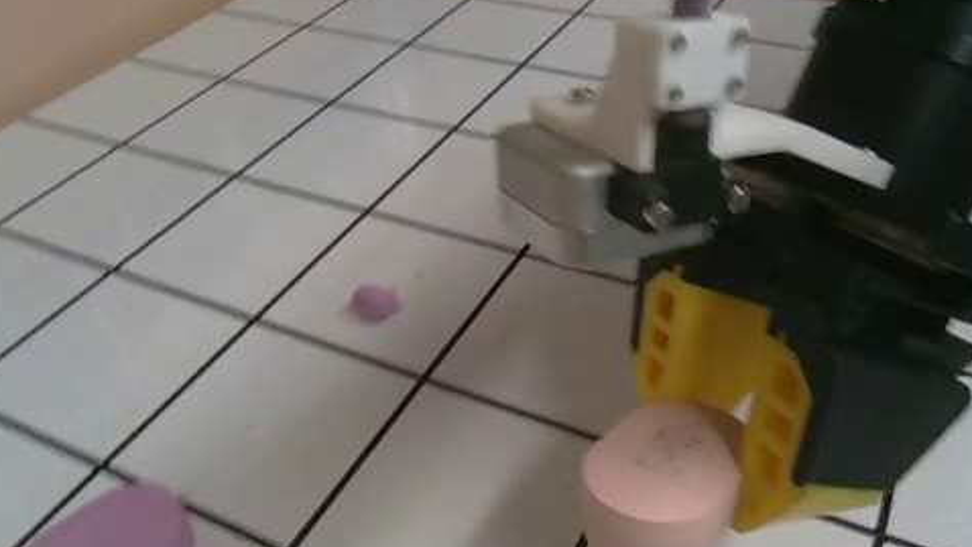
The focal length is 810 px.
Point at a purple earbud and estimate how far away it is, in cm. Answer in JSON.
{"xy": [373, 299], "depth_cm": 38.9}
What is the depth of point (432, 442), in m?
0.341
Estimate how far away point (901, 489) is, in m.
0.314
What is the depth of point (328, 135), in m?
0.528
